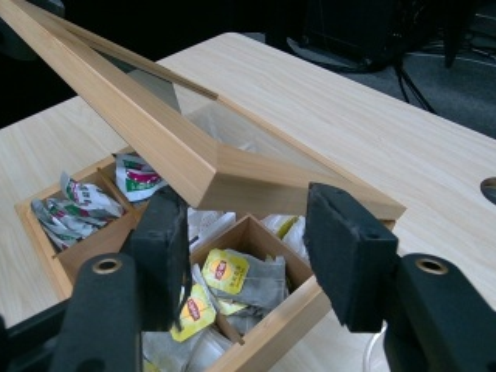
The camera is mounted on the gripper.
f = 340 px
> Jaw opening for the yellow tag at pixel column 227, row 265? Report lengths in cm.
Around 3.0cm, I'd say.
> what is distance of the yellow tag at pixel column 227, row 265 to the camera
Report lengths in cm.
I'd estimate 25.3cm.
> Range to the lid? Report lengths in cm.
Approximately 8.7cm.
